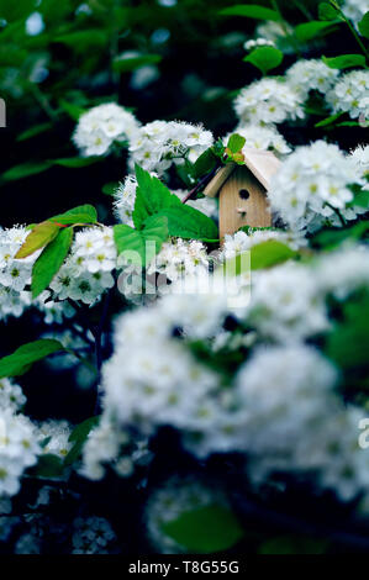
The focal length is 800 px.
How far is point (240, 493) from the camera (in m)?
0.302
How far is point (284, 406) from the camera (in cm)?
26.5
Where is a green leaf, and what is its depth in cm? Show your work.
Position in the image: (169, 209)
Edge pixels: (137, 189), (215, 240)
Apparent span = √((215 − 137)² + (240 − 189)²) = 93 px
Physical span ≈ 4.5 cm
Depth = focal length × physical span ÷ apparent span = 800 × 4.5 ÷ 93 = 38.7 cm
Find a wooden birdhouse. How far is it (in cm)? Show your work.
Position in the image: (243, 191)
Edge pixels: (222, 240), (259, 151)
Apparent span = √((259 − 222)² + (240 − 151)²) = 96 px
Physical span ≈ 5.1 cm
Depth = focal length × physical span ÷ apparent span = 800 × 5.1 ÷ 96 = 42.5 cm
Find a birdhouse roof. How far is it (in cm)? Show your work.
Position in the image: (253, 163)
Edge pixels: (204, 190), (277, 158)
Apparent span = √((277 − 204)² + (190 − 158)²) = 80 px
Physical span ≈ 4.1 cm
Depth = focal length × physical span ÷ apparent span = 800 × 4.1 ÷ 80 = 41.0 cm
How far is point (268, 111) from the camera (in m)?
0.474
